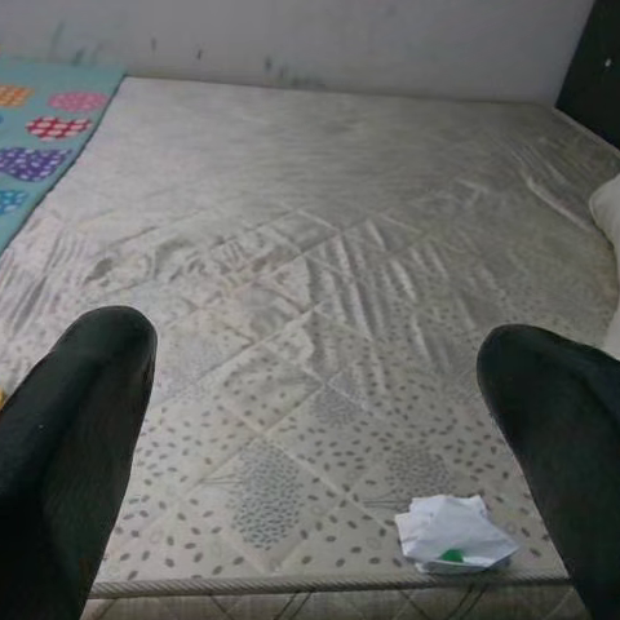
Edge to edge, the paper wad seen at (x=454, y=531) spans 8.4 cm.
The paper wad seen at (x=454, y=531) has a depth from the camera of 43.5 cm.
